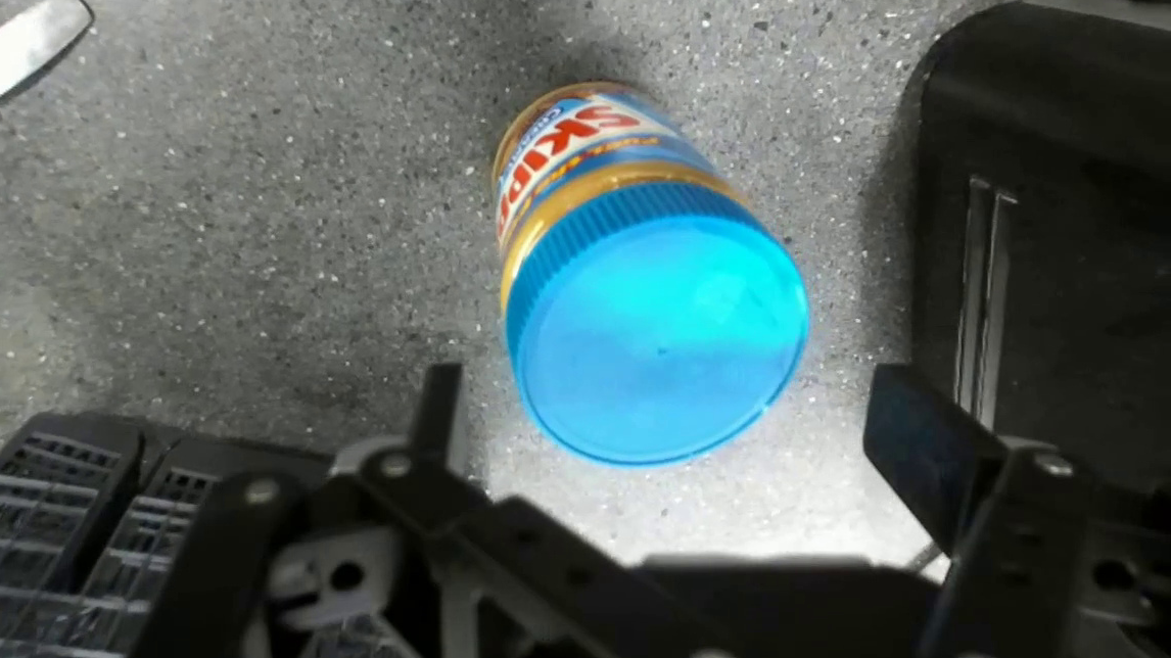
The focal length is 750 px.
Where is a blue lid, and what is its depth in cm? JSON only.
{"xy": [655, 301], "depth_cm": 16.7}
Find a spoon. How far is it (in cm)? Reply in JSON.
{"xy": [19, 48], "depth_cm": 25.0}
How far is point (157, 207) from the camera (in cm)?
28.5
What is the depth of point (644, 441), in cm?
18.8
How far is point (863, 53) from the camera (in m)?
0.277
